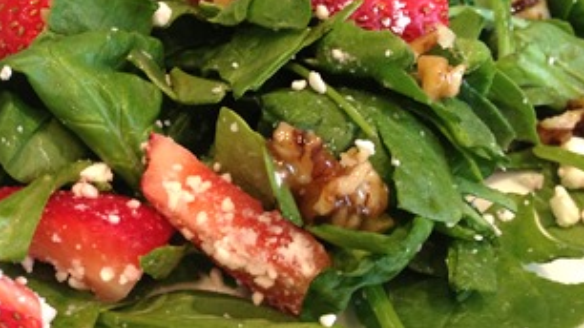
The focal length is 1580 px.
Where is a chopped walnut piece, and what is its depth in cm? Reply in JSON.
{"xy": [331, 180], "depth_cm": 26.2}
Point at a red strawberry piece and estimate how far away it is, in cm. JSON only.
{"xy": [92, 239], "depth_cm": 26.1}
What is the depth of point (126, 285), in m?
0.262
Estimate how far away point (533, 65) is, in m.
0.321
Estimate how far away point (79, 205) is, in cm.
26.4
